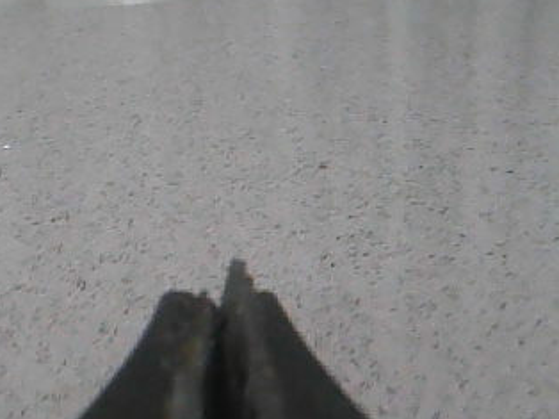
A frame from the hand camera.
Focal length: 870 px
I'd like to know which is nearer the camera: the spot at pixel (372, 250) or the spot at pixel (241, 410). The spot at pixel (241, 410).
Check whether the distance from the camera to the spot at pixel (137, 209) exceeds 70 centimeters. No.
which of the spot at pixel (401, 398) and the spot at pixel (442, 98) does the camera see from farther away The spot at pixel (442, 98).
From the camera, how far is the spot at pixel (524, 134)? 50.4 centimeters.
